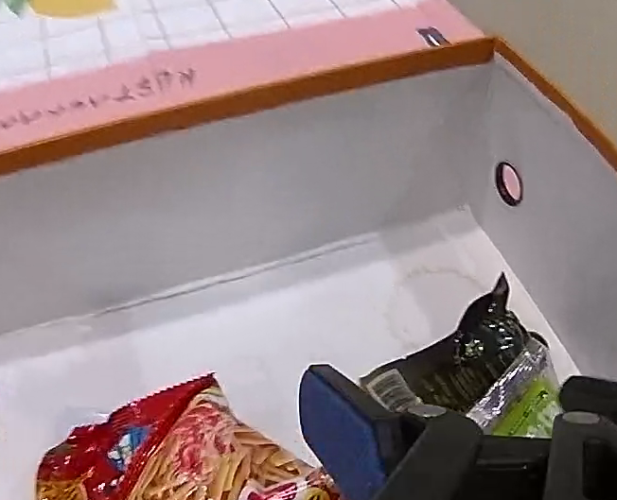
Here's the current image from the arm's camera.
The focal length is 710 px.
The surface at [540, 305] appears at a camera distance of 36 centimeters.
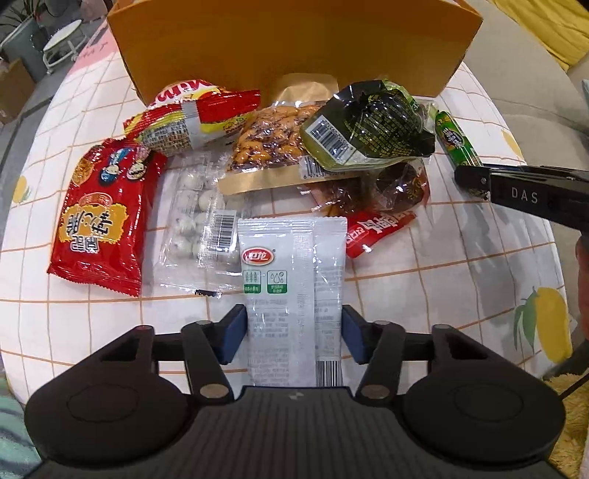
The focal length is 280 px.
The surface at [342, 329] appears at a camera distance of 14 centimeters.
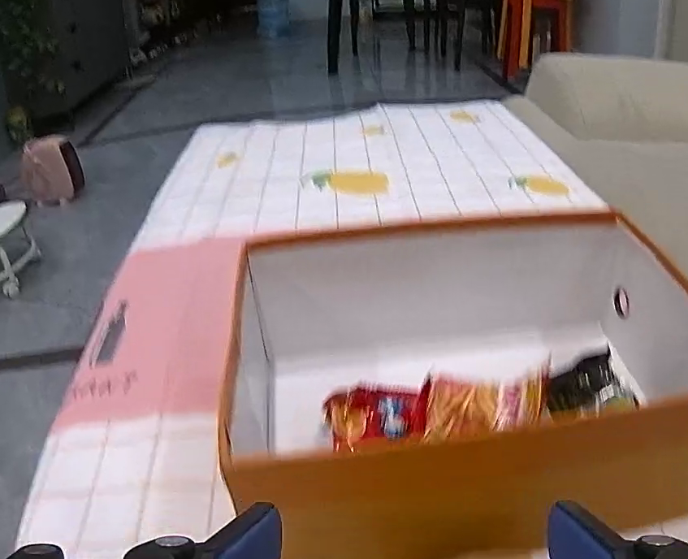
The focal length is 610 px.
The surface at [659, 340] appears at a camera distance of 40 centimeters.
